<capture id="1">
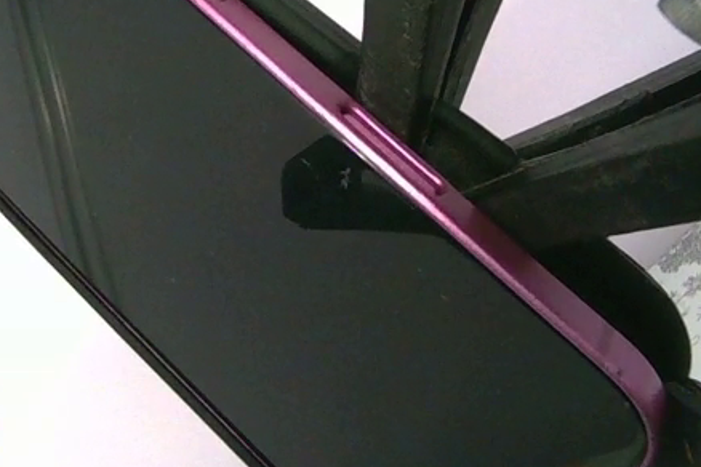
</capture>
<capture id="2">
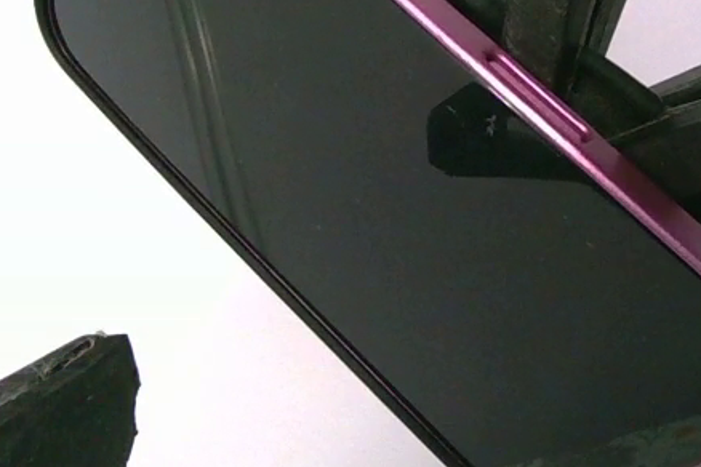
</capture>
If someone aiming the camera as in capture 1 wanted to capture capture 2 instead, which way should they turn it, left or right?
Left.
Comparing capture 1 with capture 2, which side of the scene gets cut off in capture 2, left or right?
Right.
